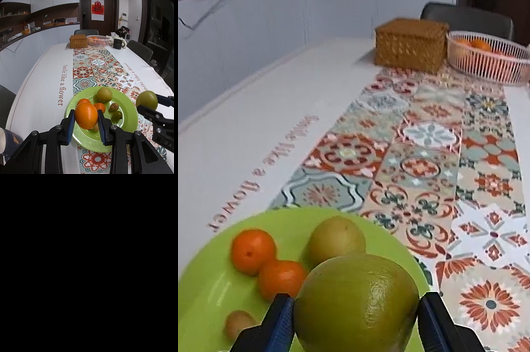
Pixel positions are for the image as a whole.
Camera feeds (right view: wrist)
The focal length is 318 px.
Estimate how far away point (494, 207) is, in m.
0.354
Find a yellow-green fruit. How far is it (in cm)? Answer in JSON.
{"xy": [335, 240], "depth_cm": 25.4}
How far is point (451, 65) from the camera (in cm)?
73.7
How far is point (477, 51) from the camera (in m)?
0.645
